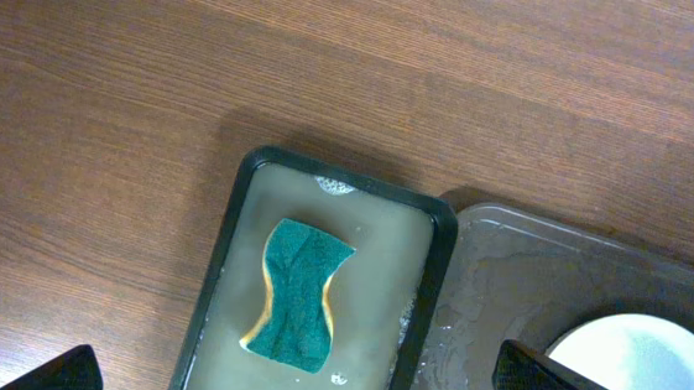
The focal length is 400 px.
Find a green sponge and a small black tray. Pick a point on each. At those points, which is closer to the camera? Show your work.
Green sponge: at (290, 336), depth ≈ 32.7 cm
Small black tray: at (267, 155), depth ≈ 36.1 cm
Depths: 32.7 < 36.1
Closer to the camera: green sponge
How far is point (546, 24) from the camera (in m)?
0.391
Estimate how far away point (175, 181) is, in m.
0.368
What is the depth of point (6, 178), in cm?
36.2
